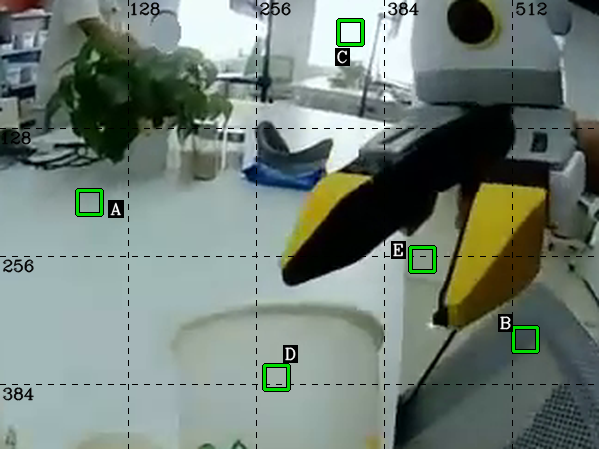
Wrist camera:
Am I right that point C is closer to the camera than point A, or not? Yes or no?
no
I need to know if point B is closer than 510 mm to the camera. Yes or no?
yes
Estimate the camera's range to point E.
around 2415 mm
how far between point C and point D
around 5936 mm
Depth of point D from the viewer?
around 82 mm
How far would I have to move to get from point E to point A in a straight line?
around 2129 mm
